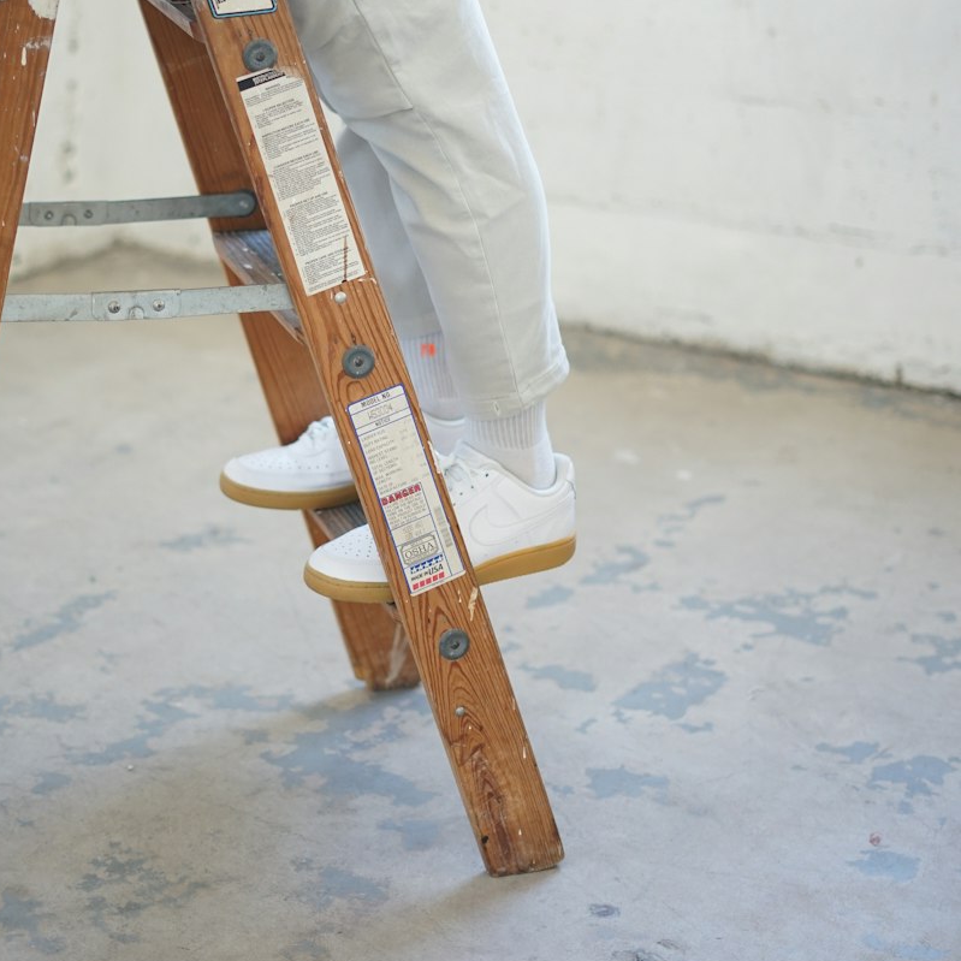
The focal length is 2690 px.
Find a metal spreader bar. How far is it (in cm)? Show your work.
Pixel: (141, 304)
Edge pixels: (0, 315), (289, 297)
Size in the image = √((289 - 0)² + (315 - 297)²) = 290 px
Real size ≈ 29.4 cm
Depth = focal length · real size / size in the image = 2690 · 29.4 / 290 = 272.7 cm
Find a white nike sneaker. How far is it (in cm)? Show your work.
Pixel: (485, 529)
Edge pixels: (306, 576), (571, 500)
Size in the image = √((571 - 306)² + (576 - 500)²) = 276 px
Real size ≈ 29.6 cm
Depth = focal length · real size / size in the image = 2690 · 29.6 / 276 = 288.5 cm
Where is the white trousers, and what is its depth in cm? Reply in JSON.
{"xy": [404, 45], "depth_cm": 266.7}
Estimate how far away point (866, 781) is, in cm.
308.8
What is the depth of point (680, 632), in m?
3.46
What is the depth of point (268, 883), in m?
2.87
